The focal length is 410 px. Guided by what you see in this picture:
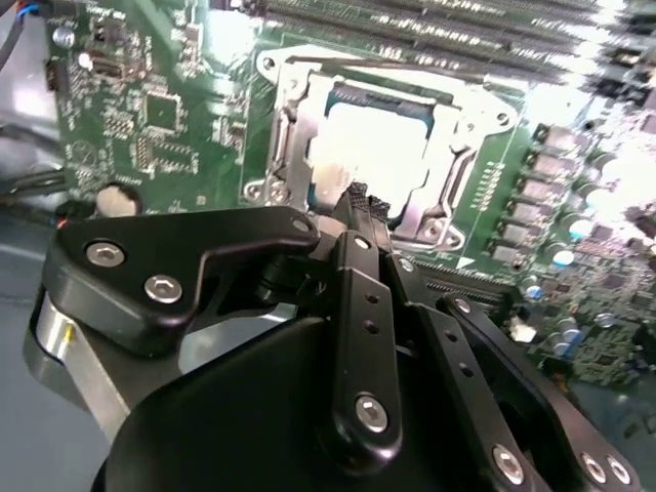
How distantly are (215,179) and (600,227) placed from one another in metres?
0.17

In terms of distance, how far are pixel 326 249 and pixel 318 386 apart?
0.173ft

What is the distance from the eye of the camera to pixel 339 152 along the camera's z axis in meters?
0.17

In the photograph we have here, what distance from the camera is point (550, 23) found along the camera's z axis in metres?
0.14

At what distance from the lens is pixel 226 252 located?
8.9 cm

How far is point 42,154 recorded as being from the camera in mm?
213

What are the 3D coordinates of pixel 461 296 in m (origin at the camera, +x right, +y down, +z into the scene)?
(0.042, 0.016, 0.125)

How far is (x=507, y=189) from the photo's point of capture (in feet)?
0.56

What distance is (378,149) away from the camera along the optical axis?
0.533 feet

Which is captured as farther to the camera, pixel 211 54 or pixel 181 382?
pixel 211 54

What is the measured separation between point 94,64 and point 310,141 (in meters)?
0.09

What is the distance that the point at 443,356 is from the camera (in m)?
0.08

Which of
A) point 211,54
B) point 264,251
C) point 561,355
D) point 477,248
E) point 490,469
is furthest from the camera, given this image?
point 561,355

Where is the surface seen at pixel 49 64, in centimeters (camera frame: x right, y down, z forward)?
(-11.7, -7.6, 17.0)

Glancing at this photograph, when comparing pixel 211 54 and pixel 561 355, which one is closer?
pixel 211 54

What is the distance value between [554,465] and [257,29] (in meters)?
0.16

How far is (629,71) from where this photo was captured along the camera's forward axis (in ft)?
0.45

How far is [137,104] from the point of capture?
177 millimetres

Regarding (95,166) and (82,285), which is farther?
(95,166)

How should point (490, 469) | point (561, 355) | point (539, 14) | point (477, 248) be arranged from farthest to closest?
point (561, 355) > point (477, 248) > point (539, 14) > point (490, 469)

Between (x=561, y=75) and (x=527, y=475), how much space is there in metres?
0.14

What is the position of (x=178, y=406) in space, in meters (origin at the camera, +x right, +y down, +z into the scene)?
(-0.021, 0.023, 0.058)

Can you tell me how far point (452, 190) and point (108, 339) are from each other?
0.14 metres
